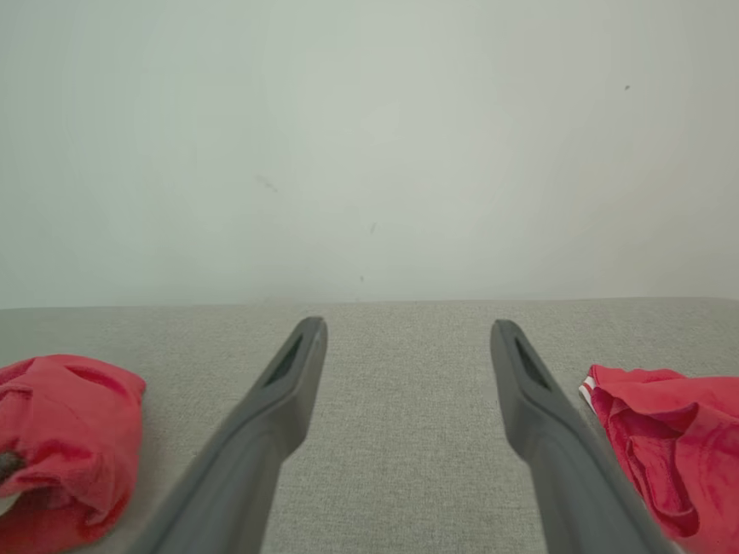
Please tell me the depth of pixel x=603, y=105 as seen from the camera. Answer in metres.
0.55 m
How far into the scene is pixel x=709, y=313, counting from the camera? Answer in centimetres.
39 cm
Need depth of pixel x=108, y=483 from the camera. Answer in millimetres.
227 mm
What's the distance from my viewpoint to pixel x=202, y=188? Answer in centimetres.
69 cm
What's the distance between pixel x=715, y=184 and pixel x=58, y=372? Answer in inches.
31 in
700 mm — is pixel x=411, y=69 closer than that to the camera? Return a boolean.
true
